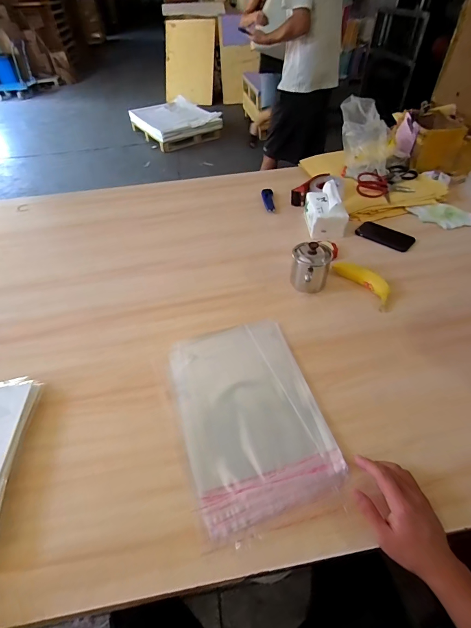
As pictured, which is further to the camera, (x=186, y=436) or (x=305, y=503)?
(x=186, y=436)

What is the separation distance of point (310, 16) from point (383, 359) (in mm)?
1846

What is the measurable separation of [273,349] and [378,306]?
27.0cm

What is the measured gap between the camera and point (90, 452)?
0.537 metres

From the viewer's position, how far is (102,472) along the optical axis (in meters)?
0.521

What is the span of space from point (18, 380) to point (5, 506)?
215 mm

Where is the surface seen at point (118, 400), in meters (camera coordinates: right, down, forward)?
(-0.213, 0.159, 0.578)

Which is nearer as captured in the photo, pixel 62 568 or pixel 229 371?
pixel 62 568

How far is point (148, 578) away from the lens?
1.365 ft

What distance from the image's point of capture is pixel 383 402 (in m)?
0.583

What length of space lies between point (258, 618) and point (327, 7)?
8.271 feet

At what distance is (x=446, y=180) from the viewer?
1078 millimetres

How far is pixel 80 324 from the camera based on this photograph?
790 mm

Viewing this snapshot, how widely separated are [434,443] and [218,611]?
918 millimetres

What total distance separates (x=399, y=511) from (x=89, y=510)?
17.35 inches

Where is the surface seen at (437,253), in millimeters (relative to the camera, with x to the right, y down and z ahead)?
(589, -176, 925)

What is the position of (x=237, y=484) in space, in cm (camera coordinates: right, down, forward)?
(0.3, 25.6, 47.6)

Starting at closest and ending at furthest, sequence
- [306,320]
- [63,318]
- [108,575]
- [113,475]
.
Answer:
[108,575], [113,475], [306,320], [63,318]

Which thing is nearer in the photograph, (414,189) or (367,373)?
(367,373)

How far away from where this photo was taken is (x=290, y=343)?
65.8 cm

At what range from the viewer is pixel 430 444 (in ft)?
1.825

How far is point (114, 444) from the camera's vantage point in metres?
0.545

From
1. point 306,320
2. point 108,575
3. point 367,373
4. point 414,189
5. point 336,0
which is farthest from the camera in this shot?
point 336,0
